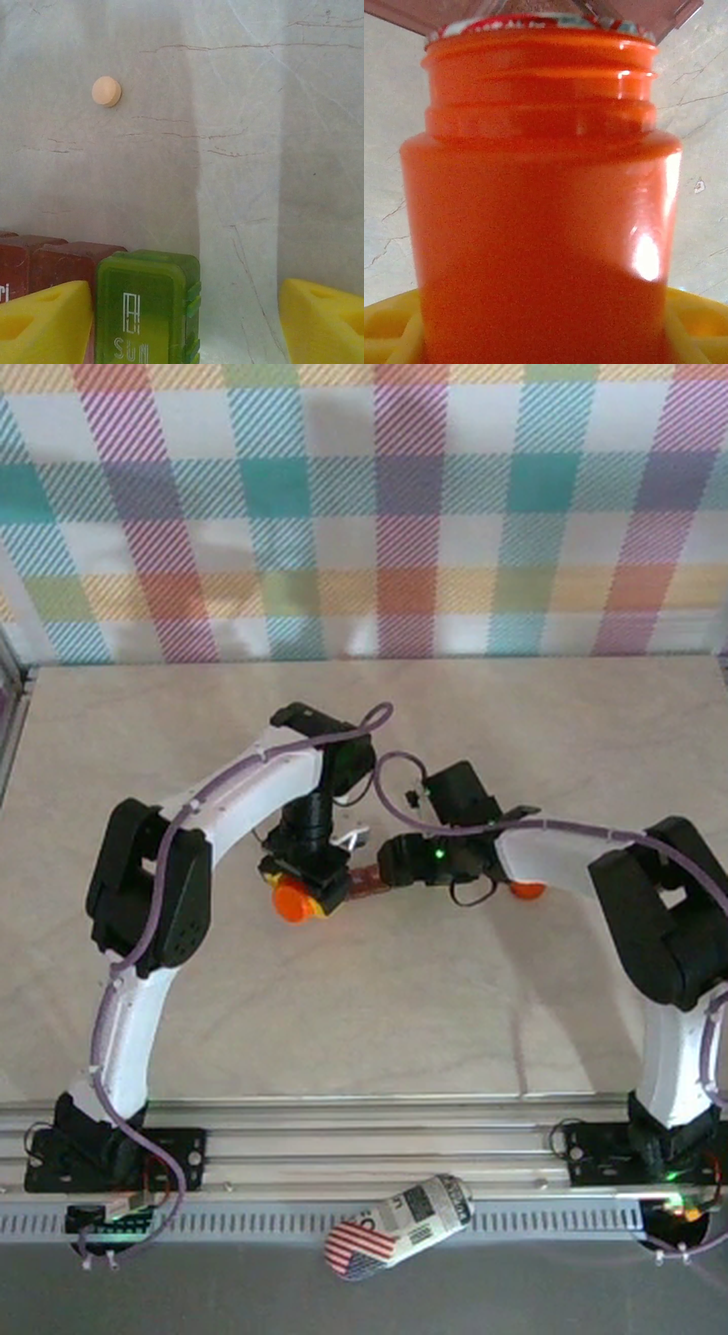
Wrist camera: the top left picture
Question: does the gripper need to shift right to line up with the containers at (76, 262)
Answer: no

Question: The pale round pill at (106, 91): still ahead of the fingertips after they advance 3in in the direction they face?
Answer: no

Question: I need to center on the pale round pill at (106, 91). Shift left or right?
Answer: left

